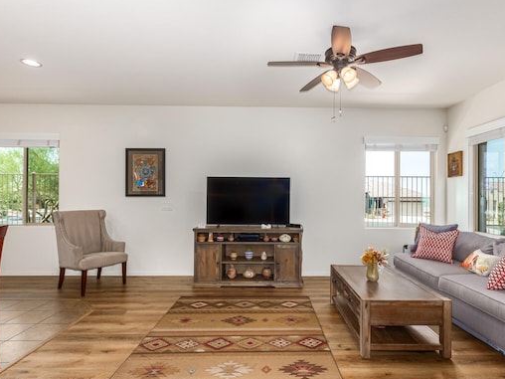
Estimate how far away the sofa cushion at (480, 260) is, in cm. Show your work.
Endpoints: (466, 257), (493, 268)
True size ≈ 28.6 cm
Size in the image = √((493 − 466)² + (268 − 257)²) = 29 px
Focal length ≈ 330 px
Distance from the camera = focal length × true size ÷ size in the image = 330 × 28.6 ÷ 29 = 325.4 cm
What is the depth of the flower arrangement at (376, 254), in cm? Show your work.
Endpoints: (361, 256), (387, 256)
True size ≈ 25.0 cm
Size in the image = 387 − 361 = 26 px
Distance from the camera = focal length × true size ÷ size in the image = 330 × 25.0 ÷ 26 = 317.3 cm
